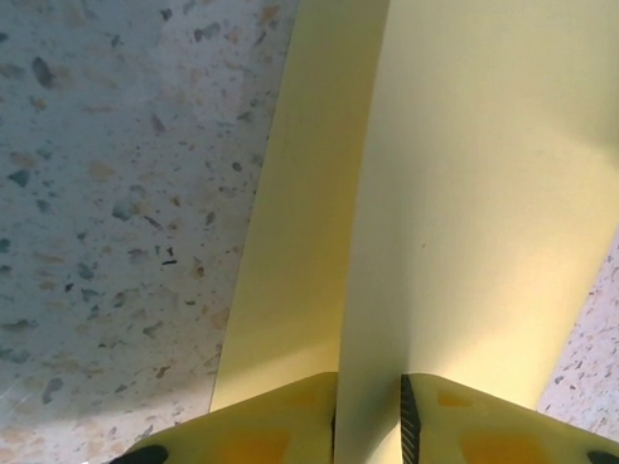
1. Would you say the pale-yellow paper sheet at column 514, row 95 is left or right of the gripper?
right
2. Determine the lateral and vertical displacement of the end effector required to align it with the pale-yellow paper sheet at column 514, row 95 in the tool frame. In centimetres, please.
2.4 right; 5.2 up
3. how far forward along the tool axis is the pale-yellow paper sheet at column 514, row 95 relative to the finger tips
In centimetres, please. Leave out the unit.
2.0
